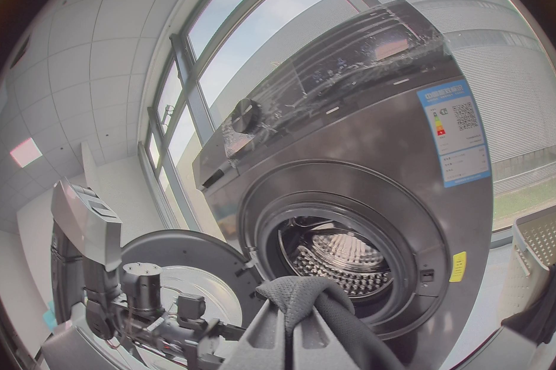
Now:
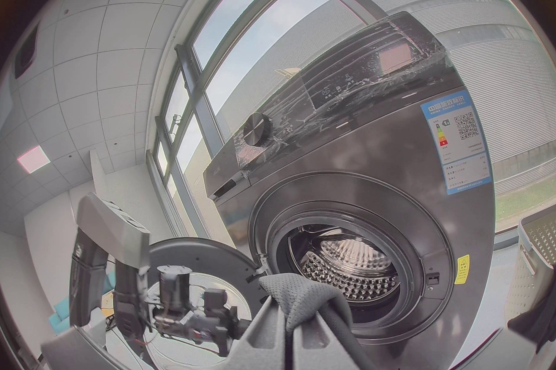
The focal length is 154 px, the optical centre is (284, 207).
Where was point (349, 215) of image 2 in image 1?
[341, 207]
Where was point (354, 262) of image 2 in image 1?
[346, 257]
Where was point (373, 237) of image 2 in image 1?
[365, 231]
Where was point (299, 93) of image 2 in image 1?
[289, 78]
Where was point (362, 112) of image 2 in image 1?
[355, 97]
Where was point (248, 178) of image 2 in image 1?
[236, 168]
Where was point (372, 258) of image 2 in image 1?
[364, 253]
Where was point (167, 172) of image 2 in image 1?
[159, 164]
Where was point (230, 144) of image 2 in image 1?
[219, 132]
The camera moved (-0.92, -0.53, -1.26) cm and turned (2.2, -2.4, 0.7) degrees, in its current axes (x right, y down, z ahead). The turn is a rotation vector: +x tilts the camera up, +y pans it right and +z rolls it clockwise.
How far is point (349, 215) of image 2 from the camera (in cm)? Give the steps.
Same point in image 1: (341, 207)
Lens distortion: small
Without the rotation = (341, 207) rotated by (-2.2, 2.4, -0.7) degrees = (349, 212)
Shift in y = 212 - 215 = -3 px, too small to triangulate
Estimated depth ≈ 23.0 cm
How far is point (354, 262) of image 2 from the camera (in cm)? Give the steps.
Same point in image 1: (346, 257)
Lens distortion: too large to triangulate
Estimated depth ≈ 56.1 cm
